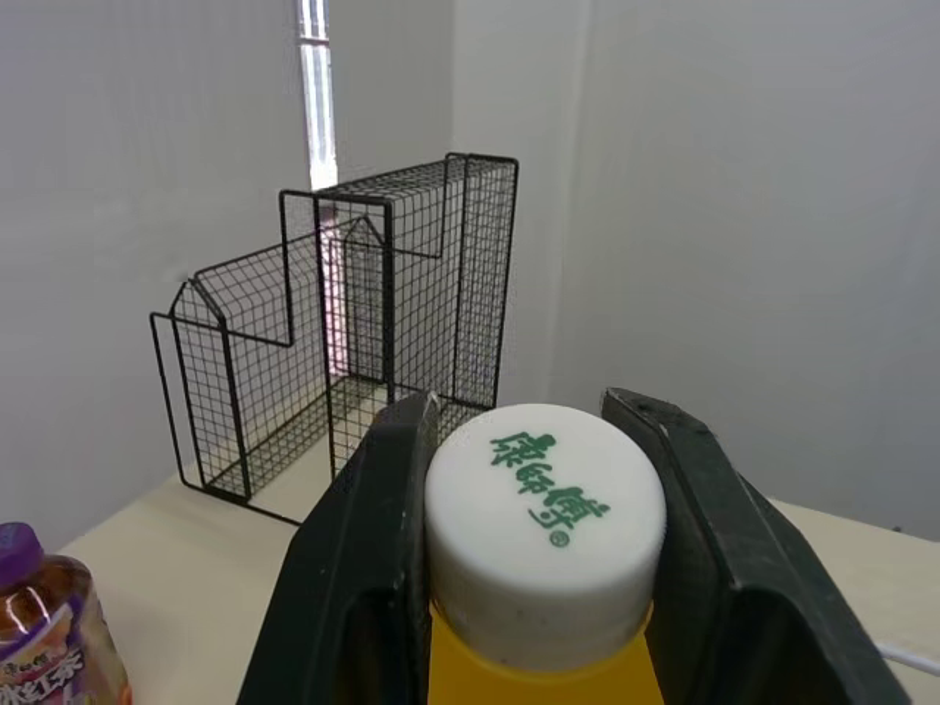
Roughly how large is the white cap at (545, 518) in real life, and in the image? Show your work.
Real span ~ 3.4 cm
Endpoints: (545, 406), (545, 670)
Span in pixels = 670 - 406 = 264 px
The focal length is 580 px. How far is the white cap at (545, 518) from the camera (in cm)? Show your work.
Distance from the camera = focal length * real span / span in pixels = 580 * 3.4 / 264 = 7.5 cm
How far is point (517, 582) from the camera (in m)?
0.065
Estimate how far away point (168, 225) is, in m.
0.671
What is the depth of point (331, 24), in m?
0.761
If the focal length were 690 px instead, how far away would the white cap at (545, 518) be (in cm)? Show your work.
Distance from the camera = focal length * real span / span in pixels = 690 * 3.4 / 264 = 8.9 cm
